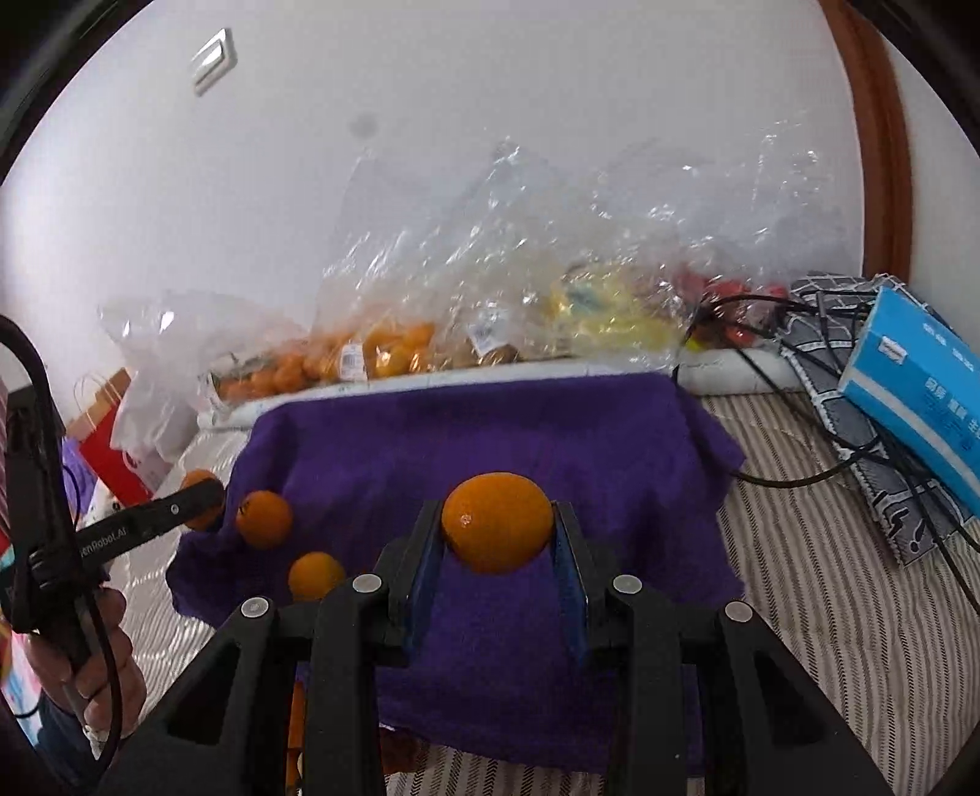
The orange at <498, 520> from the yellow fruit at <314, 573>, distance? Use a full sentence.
The orange at <498, 520> and the yellow fruit at <314, 573> sit about 5.3 inches from each other.

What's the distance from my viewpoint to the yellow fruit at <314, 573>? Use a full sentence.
The yellow fruit at <314, 573> is at a depth of 6.8 inches.

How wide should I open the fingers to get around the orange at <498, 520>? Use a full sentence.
Side to side, the width of the orange at <498, 520> is about 1.2 inches.

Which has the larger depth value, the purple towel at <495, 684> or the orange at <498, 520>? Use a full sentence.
In terms of distance to the camera, between the purple towel at <495, 684> and the orange at <498, 520> the larger belongs to the purple towel.

